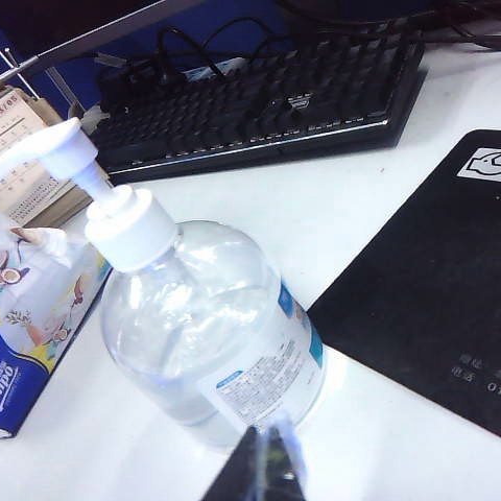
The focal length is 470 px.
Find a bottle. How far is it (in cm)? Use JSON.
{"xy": [204, 326], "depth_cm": 19.1}
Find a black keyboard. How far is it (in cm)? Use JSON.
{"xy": [336, 94], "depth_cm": 39.6}
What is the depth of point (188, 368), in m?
0.191
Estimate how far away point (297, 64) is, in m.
0.471
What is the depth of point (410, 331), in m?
0.248
